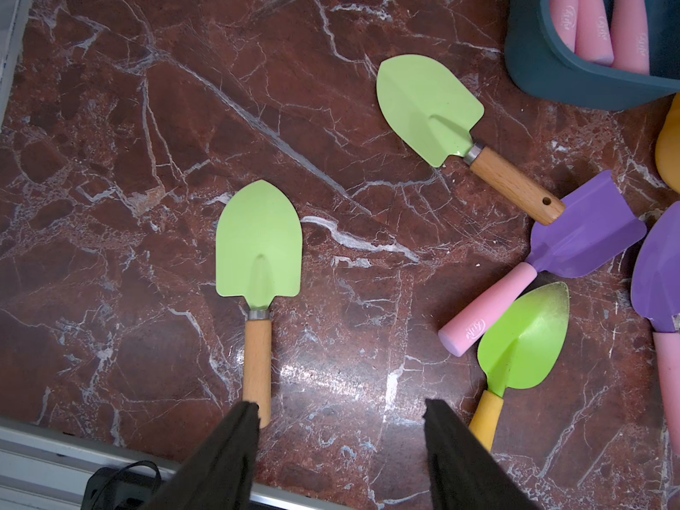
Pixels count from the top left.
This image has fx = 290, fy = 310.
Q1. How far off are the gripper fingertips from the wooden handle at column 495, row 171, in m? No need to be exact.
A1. 0.23 m

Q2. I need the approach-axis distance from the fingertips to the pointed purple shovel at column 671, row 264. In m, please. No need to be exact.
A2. 0.17 m

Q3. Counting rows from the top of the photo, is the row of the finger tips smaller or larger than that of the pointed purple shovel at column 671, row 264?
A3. larger

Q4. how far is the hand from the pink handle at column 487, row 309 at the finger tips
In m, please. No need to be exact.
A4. 0.20 m

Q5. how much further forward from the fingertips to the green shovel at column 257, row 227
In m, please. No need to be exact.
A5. 0.17 m

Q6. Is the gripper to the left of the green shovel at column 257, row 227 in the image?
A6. no

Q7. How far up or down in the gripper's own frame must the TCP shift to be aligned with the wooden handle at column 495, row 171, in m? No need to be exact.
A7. 0.04 m up

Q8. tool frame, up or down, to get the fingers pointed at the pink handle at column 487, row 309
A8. down

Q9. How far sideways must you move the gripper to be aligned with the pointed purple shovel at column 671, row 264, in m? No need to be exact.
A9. 0.31 m to the right

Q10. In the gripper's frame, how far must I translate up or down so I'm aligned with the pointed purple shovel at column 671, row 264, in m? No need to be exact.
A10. 0.04 m down

